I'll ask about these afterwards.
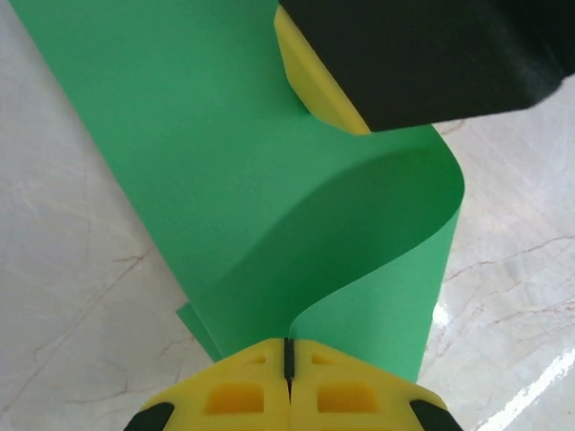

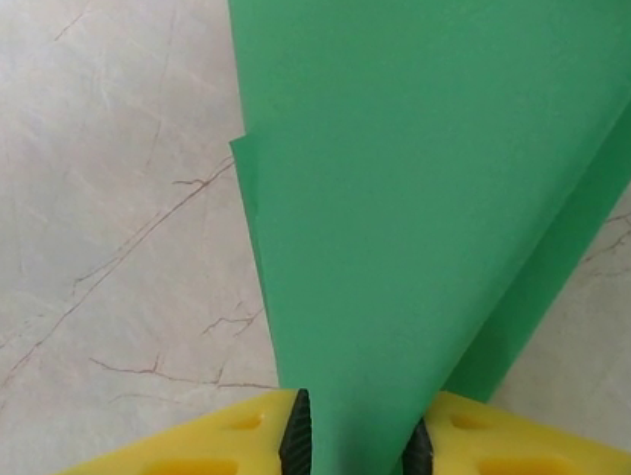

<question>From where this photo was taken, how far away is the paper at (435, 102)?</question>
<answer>Around 0.091m</answer>
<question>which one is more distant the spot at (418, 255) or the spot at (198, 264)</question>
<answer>The spot at (198, 264)</answer>
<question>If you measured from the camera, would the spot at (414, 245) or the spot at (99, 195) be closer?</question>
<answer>The spot at (414, 245)</answer>
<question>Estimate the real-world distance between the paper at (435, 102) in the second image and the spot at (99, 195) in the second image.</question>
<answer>Around 0.079m</answer>
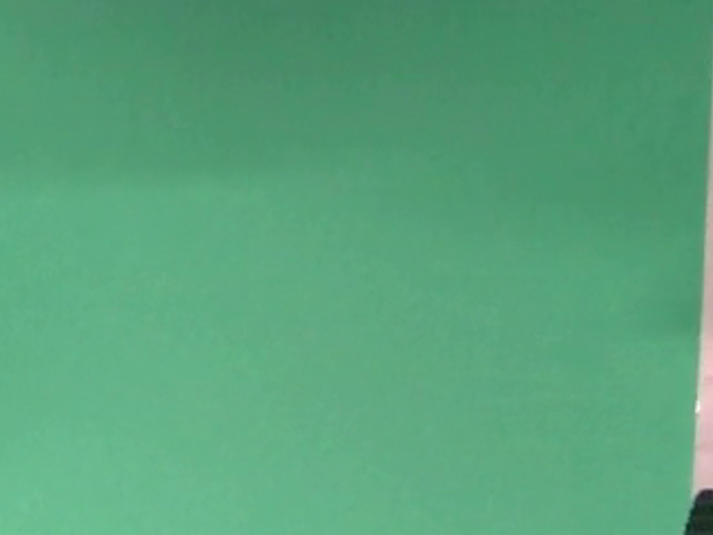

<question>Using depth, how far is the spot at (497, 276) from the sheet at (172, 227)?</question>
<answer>Around 0.046m</answer>
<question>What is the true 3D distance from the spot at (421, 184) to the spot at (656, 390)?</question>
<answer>Around 0.042m</answer>
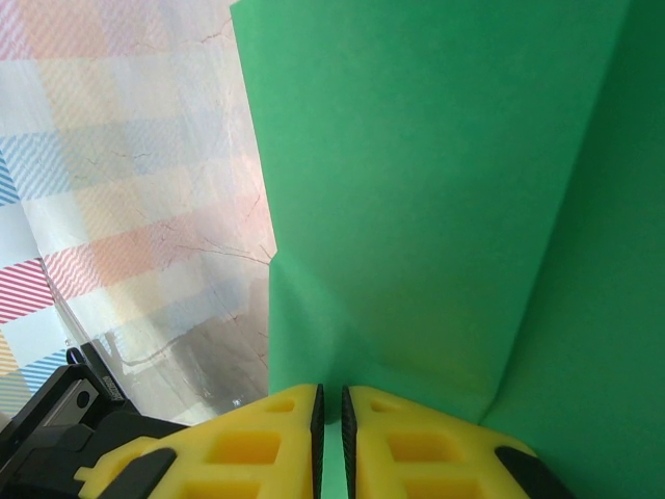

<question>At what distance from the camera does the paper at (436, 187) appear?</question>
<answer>Around 0.059m</answer>
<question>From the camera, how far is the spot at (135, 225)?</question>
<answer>Around 0.178m</answer>
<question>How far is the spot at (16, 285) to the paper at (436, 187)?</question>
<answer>Around 0.707m</answer>
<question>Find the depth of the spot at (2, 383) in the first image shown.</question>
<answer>Around 0.102m</answer>
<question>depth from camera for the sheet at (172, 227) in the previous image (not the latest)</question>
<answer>Around 0.125m</answer>
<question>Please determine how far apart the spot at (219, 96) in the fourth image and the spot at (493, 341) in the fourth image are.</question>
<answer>Around 0.078m</answer>
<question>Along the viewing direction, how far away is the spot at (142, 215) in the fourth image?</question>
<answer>Around 0.166m</answer>
